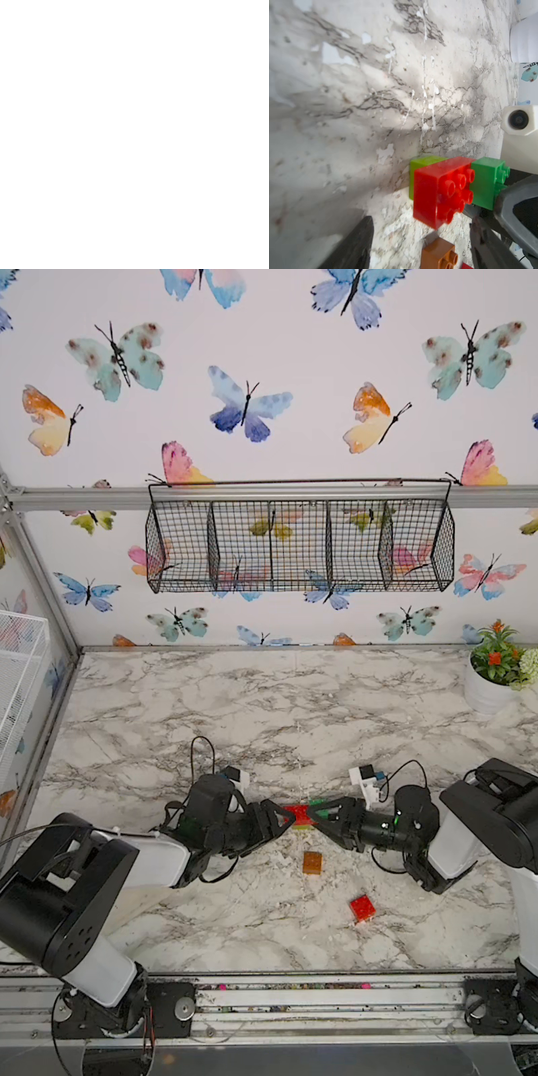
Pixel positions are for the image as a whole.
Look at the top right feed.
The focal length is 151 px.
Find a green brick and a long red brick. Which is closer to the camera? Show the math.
Green brick: at (487, 182), depth: about 11.4 cm
Long red brick: at (438, 193), depth: about 8.9 cm
Comparison: 8.9 < 11.4
Answer: long red brick
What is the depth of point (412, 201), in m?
0.127
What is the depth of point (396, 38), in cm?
10.8
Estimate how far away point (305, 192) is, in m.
0.070
